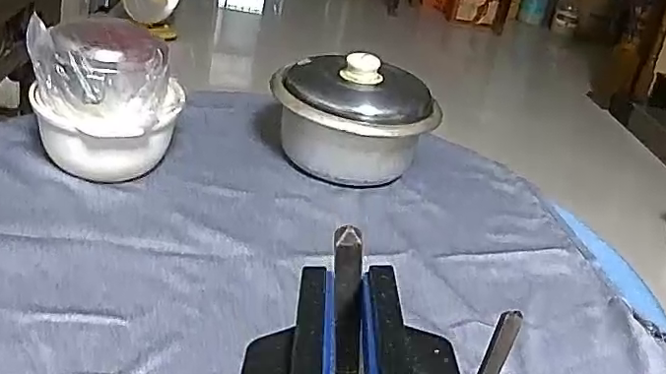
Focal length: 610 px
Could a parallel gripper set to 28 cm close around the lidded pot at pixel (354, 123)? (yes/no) yes
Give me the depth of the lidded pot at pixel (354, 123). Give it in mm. 704
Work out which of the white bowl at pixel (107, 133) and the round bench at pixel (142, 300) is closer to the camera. round bench
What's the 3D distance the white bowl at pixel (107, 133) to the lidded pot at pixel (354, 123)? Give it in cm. 27.9
